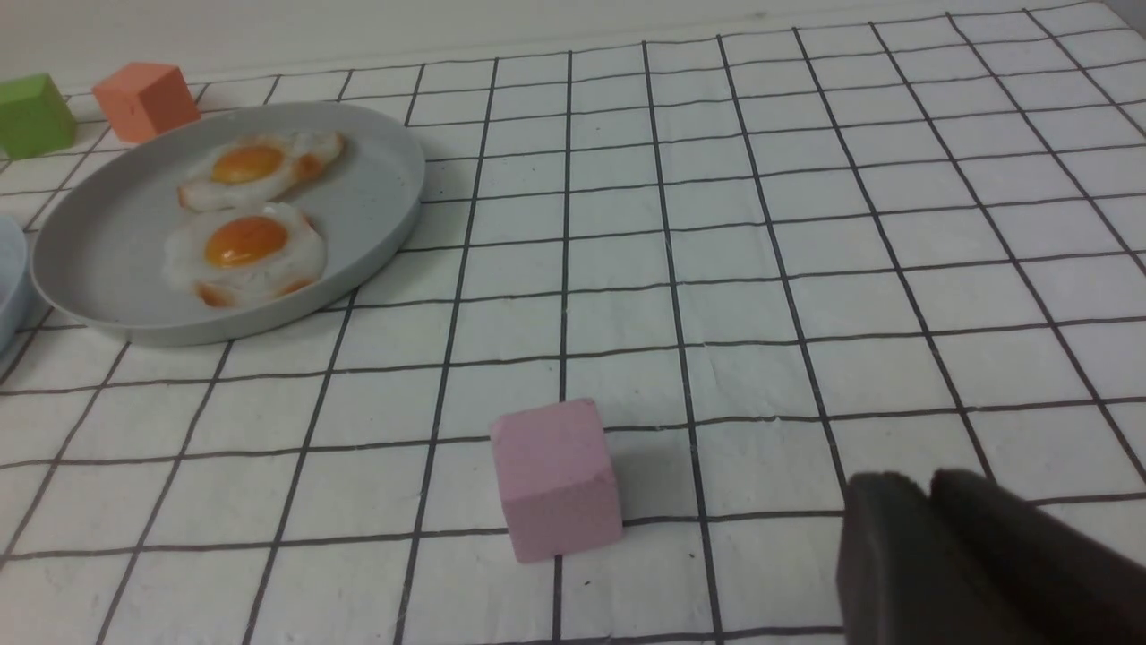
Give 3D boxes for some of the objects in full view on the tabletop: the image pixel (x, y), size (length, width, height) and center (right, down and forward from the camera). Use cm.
1. pink cube: [557, 483]; [3.4, 3.2, 3.9]; [-0.5, 5.3, 25.9] cm

